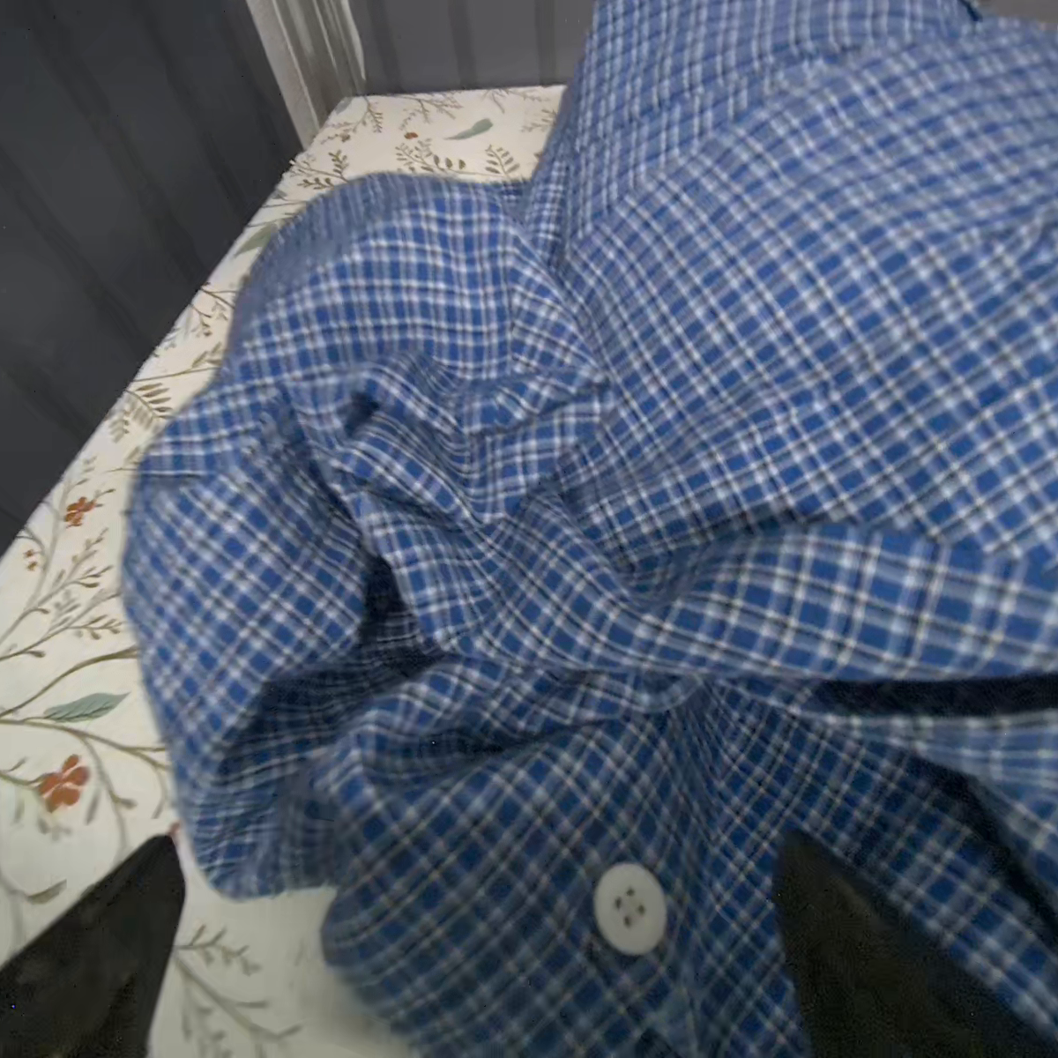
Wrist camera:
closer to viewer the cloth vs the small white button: small white button
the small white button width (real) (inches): 0.5
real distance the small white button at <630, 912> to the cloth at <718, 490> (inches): 3.2
